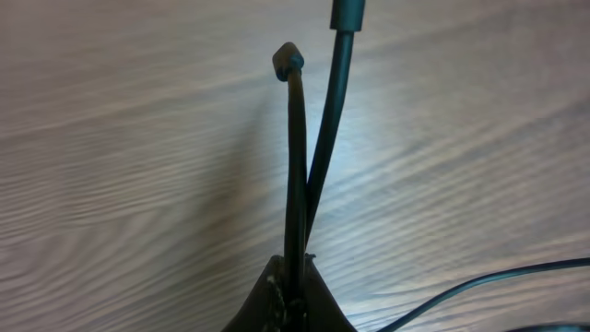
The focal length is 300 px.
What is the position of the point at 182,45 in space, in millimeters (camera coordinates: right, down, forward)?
(-100, -107, 263)

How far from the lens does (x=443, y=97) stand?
0.898ft

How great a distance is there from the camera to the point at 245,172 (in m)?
0.263

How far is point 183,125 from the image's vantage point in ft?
0.857

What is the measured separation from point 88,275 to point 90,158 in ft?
0.328

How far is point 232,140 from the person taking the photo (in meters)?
0.263

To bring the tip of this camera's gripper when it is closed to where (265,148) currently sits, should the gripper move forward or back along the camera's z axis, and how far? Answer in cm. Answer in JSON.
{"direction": "forward", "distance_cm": 16.9}

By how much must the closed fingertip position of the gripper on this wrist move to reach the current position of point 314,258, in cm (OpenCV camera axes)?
(1.7, 4.7, 16.8)

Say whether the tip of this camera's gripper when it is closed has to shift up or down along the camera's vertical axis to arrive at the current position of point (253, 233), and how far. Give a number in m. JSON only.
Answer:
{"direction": "down", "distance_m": 0.025}

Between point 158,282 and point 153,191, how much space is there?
79 mm

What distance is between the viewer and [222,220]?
260 millimetres

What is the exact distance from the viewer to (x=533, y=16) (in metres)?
0.280

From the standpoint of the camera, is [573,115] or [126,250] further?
[573,115]

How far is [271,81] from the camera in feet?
0.872

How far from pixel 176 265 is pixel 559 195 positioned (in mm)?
354

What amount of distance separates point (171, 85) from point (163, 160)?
0.216 ft

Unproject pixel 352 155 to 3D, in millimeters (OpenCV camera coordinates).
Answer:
(50, -10, 268)

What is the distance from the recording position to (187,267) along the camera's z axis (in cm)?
25.8

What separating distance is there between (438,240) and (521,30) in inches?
8.35

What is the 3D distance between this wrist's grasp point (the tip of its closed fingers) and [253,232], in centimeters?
17.2

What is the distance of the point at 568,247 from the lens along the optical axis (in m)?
0.276

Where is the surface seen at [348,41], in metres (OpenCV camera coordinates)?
(0.016, -0.039, 0.093)

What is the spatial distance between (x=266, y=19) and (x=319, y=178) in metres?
0.214

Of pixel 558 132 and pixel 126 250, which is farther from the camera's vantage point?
pixel 558 132
